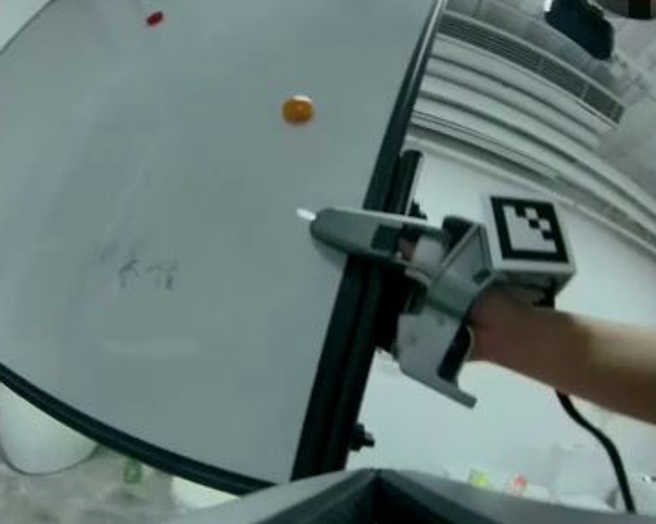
Which of the surface at (532, 407) and the surface at (590, 242) is at the front, depth-wise?
Answer:
surface at (532, 407)
What depth would a depth sensor at the camera report for the surface at (228, 178)? (Unit: mm) Just the number.
Answer:
242
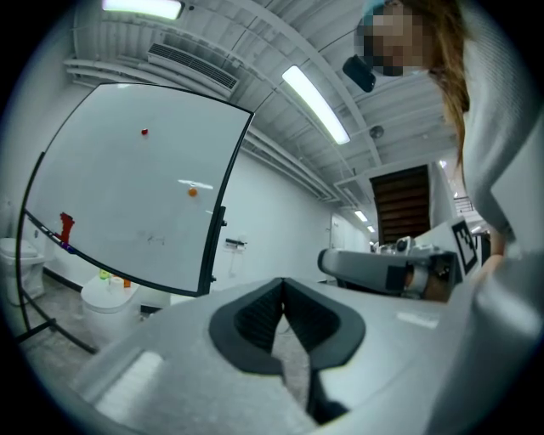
What depth would a depth sensor at the camera report for the surface at (361, 157)? (Unit: mm) Just the number.
Answer:
1896
